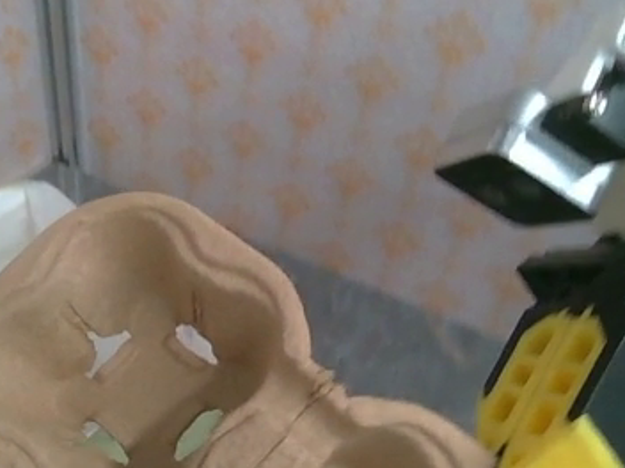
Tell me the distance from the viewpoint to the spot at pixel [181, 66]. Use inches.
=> It's roughly 33.6 inches from the lens.
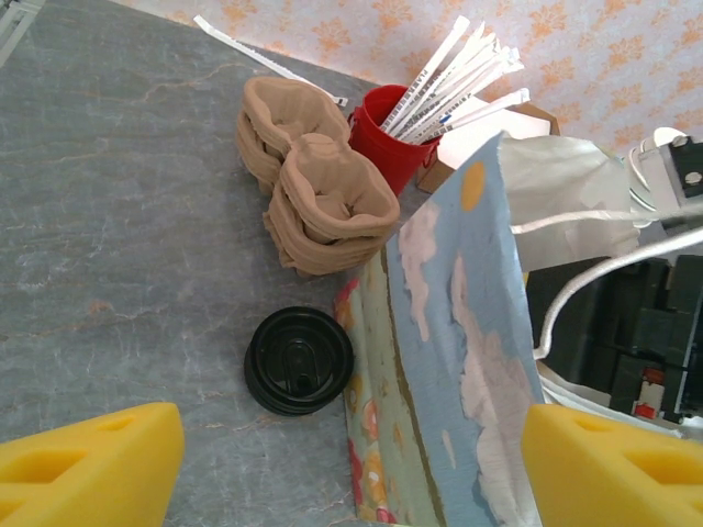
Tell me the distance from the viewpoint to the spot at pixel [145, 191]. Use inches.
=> It's roughly 18.1 inches from the lens.
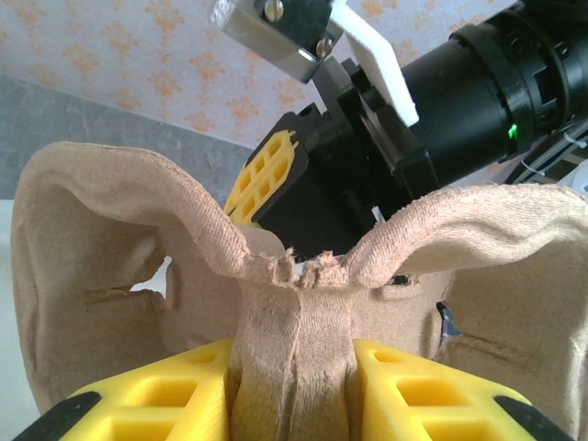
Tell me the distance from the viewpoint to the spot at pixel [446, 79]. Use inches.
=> It's roughly 5.5 inches from the lens.
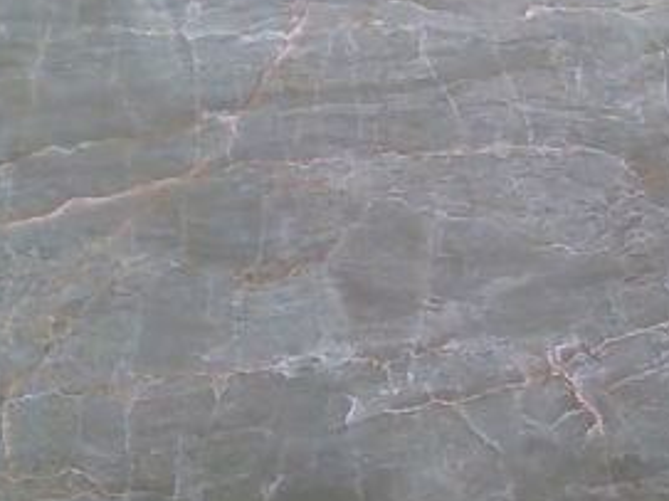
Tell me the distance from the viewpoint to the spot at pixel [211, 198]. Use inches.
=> It's roughly 9.5 inches from the lens.
